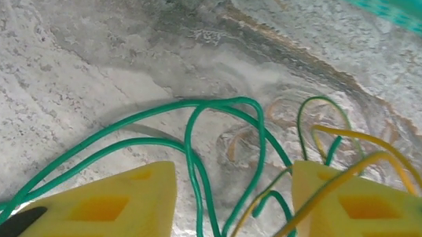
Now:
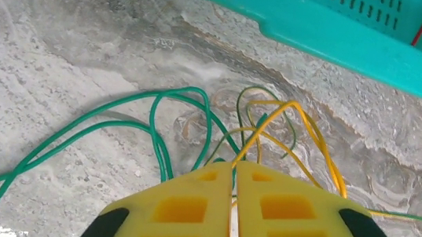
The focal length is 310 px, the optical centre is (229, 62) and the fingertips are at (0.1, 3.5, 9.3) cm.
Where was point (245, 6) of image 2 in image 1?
out of view
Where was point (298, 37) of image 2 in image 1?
out of view
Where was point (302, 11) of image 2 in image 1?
out of view
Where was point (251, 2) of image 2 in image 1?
out of view
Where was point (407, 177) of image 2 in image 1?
out of view
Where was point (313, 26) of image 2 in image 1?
out of view
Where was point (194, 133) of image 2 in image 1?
[242, 154]
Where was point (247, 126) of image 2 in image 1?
[309, 147]
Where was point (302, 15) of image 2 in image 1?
out of view
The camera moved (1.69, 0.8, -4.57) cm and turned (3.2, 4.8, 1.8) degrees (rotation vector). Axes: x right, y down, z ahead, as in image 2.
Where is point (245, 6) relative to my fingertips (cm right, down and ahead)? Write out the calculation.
Match in image 1: out of view, so can't triangulate
Depth by eye ~ 8.9 cm
Right of the camera = (x - centre x) * depth / focal length = (245 - 229) * 8.9 / 310 = 0.5 cm
Down from the camera = (y - centre y) * depth / focal length = (6 - 62) * 8.9 / 310 = -1.6 cm
Offset = (right, down, depth) - fingertips = (0.5, -1.6, 8.9) - (0.1, 3.5, 9.3) = (0.4, -5.1, -0.4) cm
Between the fingers? no
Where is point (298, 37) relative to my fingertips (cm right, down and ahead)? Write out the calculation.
Match in image 1: out of view, so can't triangulate
Depth by eye ~ 9.5 cm
Right of the camera = (x - centre x) * depth / focal length = (298 - 229) * 9.5 / 310 = 2.1 cm
Down from the camera = (y - centre y) * depth / focal length = (37 - 62) * 9.5 / 310 = -0.8 cm
Offset = (right, down, depth) - fingertips = (2.1, -0.8, 9.5) - (0.1, 3.5, 9.3) = (2.0, -4.3, 0.2) cm
Between the fingers? no
